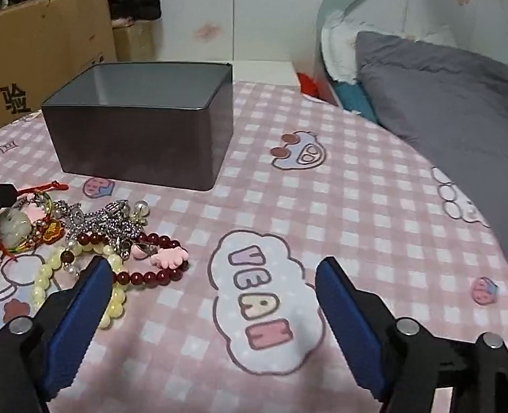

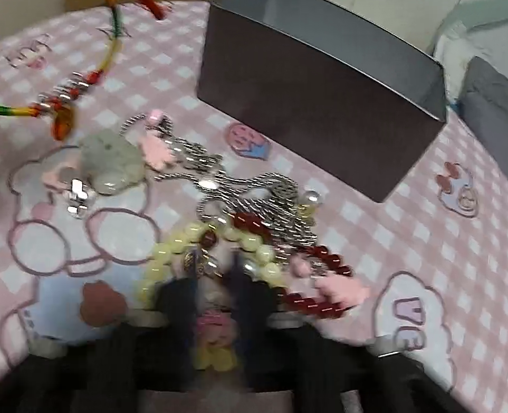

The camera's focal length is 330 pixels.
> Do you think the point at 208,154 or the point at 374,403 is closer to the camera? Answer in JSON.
{"value": "point at 374,403"}
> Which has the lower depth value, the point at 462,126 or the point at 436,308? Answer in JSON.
{"value": "point at 436,308"}
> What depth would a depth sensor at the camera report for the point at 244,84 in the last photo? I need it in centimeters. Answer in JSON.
{"value_cm": 17.7}
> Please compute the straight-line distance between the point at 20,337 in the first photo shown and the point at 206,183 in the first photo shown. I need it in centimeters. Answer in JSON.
{"value_cm": 18.5}
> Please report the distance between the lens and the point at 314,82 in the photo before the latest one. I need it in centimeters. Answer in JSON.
{"value_cm": 138.0}
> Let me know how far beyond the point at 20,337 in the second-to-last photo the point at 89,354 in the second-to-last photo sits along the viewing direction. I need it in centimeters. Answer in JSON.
{"value_cm": 8.1}
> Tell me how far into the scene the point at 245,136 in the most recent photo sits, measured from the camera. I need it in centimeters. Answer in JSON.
{"value_cm": 19.2}
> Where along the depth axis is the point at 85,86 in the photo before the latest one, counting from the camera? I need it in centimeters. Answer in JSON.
{"value_cm": 23.3}
